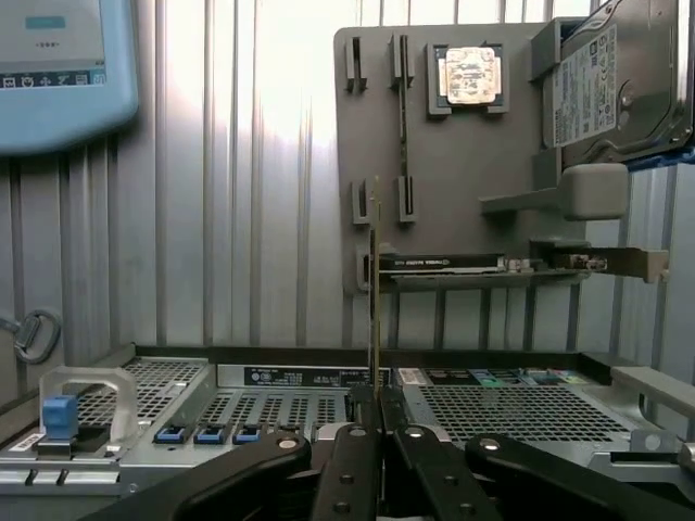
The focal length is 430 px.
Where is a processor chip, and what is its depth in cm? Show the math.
Position in the image: (474, 67)
Opposite edges: (474, 47), (474, 103)
Span in the image = 103 - 47 = 56 px
Physical span ≈ 4.4 cm
Depth = focal length × physical span / span in the image = 430 × 4.4 / 56 = 33.8 cm
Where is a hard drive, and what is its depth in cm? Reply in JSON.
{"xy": [619, 92], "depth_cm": 25.3}
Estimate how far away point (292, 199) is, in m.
0.355
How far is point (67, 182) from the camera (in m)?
0.349
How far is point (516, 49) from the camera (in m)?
0.346
